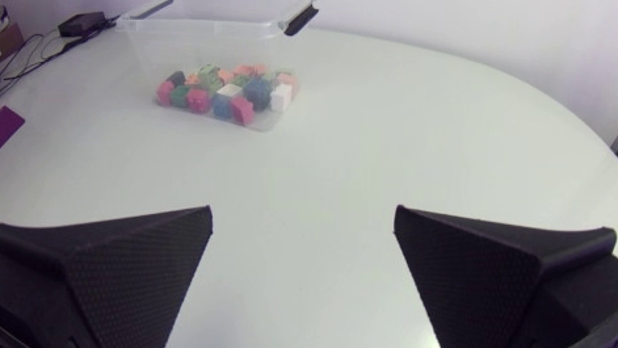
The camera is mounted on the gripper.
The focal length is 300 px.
point (255, 234) range from camera: 32.7cm
distance from camera to point (449, 47): 62.4cm
distance camera to point (413, 336): 24.8cm
more distant of point (400, 86) / point (299, 261): point (400, 86)
distance camera to point (535, 145): 41.7cm
viewer distance to point (452, 171): 38.4cm
